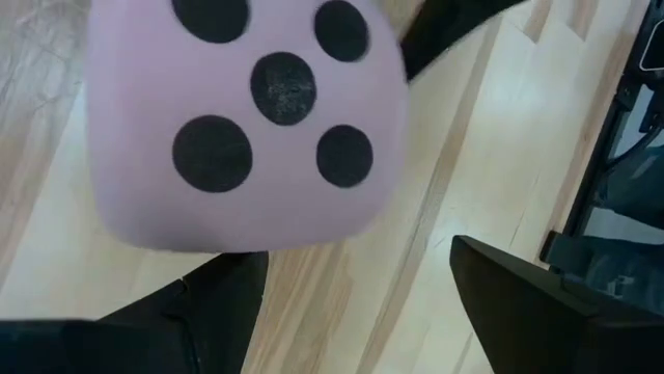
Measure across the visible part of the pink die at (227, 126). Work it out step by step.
Physical size ≈ 7.9 cm
Opposite edges: (88, 126), (405, 126)
Apparent size = 405 - 88 = 317 px
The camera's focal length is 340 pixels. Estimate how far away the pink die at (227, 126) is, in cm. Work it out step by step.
Depth = focal length · physical size / apparent size = 340 · 7.9 / 317 = 8.5 cm
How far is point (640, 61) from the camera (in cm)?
25.7
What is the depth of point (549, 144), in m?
0.243
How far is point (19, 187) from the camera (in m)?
0.128
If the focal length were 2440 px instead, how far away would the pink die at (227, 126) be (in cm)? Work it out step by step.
Depth = focal length · physical size / apparent size = 2440 · 7.9 / 317 = 60.8 cm
